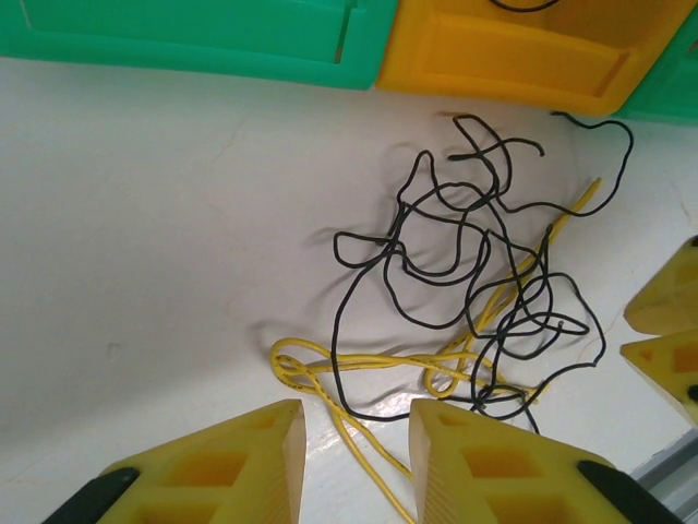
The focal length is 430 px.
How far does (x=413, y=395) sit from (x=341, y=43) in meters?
0.141

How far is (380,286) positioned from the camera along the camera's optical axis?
0.604ft

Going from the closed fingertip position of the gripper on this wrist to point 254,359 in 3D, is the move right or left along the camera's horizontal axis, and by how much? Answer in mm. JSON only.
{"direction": "left", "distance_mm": 38}

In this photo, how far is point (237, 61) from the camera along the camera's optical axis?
0.448ft

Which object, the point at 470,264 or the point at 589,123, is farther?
the point at 589,123

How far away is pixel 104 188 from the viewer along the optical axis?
0.492ft

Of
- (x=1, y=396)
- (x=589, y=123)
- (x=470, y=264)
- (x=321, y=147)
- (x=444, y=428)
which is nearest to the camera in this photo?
(x=444, y=428)

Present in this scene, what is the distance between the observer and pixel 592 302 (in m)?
0.226

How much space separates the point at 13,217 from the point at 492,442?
0.158 m

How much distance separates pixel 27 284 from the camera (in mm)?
140

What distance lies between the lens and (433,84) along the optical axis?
160 mm

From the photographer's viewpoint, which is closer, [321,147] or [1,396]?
[1,396]

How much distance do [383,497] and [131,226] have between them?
147 millimetres

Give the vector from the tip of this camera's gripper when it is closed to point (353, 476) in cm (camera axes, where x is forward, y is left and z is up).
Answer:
(8.1, 0.0, -5.3)

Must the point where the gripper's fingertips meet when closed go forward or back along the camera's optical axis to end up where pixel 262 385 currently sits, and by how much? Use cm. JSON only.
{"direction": "forward", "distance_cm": 7.1}

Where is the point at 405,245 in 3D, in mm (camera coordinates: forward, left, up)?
(189, -24, 7)

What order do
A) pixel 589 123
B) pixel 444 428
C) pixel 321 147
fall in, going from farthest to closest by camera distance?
1. pixel 589 123
2. pixel 321 147
3. pixel 444 428

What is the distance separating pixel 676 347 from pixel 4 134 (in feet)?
0.760

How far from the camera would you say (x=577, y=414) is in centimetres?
21.8

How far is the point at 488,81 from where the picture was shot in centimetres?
16.7

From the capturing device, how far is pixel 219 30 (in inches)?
5.11

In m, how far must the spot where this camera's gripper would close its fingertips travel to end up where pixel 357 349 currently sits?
0.085

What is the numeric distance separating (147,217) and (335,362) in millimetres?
88

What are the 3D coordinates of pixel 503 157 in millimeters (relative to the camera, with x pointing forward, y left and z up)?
(211, -76, 51)

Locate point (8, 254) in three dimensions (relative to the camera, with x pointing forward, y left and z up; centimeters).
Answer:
(13.9, 11.2, 0.2)

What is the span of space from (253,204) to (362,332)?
0.224ft

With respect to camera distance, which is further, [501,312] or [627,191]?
[627,191]
